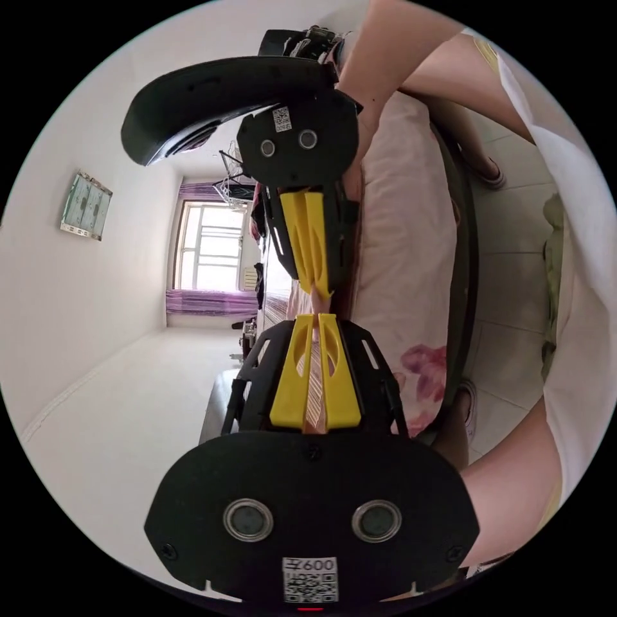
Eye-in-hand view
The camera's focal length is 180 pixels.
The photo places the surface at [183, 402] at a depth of 183.2 cm.
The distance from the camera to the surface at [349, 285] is 35.5 cm.
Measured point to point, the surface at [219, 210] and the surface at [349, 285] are 570.5 cm apart.
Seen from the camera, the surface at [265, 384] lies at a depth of 7.4 cm.
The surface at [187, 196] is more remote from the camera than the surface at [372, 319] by 340.0 cm.
